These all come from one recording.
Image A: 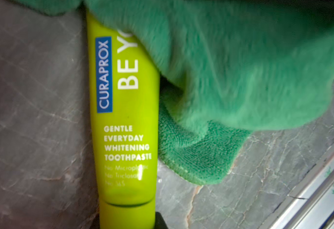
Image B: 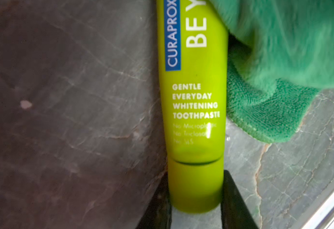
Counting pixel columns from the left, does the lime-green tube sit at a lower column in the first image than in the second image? Yes.
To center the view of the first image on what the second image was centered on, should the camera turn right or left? Left.
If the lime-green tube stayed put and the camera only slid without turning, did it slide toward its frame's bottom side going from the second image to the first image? No.
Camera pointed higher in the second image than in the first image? No.
